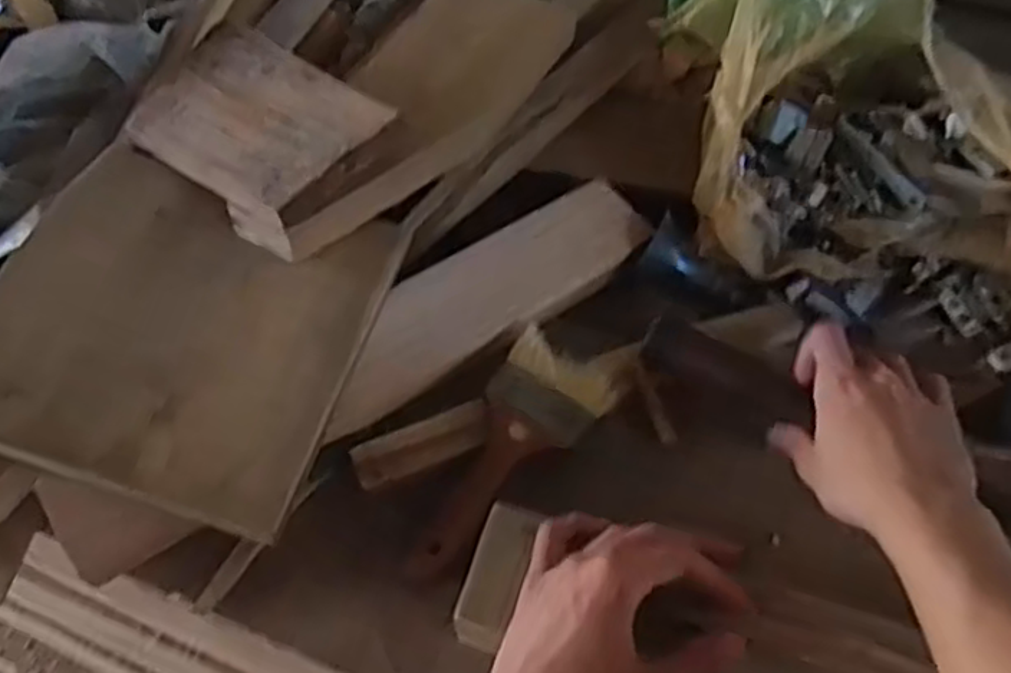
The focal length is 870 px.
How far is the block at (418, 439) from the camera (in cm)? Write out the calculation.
Edge pixels: (354, 472), (486, 421)
Physical size ~ 9.5 cm
Size in pixels = sqrt((486 - 354)**2 + (472 - 421)**2) = 142 px
Depth = focal length * physical size / size in pixels = 870 * 9.5 / 142 = 58.2 cm
